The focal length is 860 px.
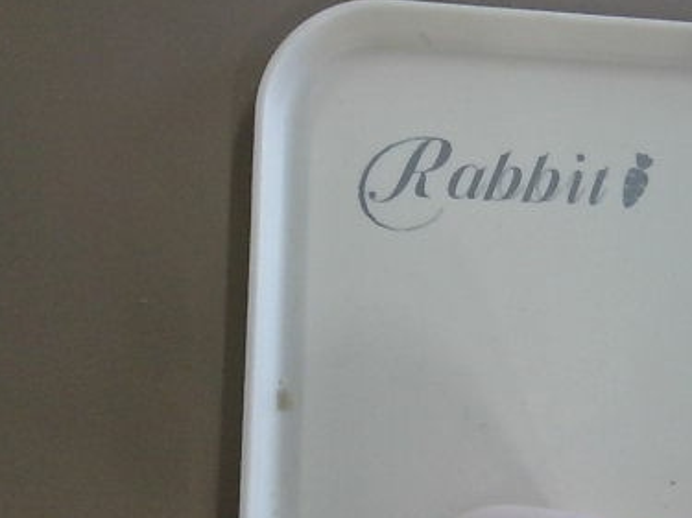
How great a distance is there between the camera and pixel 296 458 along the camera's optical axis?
23.2 centimetres

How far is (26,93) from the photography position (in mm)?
238

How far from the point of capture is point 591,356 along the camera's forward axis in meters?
0.243

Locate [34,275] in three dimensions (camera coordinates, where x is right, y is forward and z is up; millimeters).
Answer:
(-82, 233, -4)

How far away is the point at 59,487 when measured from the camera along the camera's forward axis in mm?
227

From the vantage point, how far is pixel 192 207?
0.239 m

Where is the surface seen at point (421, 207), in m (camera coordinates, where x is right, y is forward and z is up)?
(0.022, 0.243, 0.015)

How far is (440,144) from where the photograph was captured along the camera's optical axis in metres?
0.246

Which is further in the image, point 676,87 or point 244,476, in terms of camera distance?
point 676,87

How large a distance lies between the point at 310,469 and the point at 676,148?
14.3cm

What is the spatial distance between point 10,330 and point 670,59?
20.4cm

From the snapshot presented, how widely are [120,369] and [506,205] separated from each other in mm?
116

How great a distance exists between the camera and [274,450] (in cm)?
23.0

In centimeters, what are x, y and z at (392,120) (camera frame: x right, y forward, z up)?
(1.3, 24.6, 4.0)

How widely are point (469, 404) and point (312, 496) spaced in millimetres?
49

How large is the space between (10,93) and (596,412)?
0.606 ft

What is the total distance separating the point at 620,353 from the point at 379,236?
78mm

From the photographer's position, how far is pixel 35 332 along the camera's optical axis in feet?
0.758

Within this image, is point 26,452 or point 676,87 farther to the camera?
point 676,87

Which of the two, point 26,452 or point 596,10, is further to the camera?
point 596,10

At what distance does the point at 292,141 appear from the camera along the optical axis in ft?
0.788
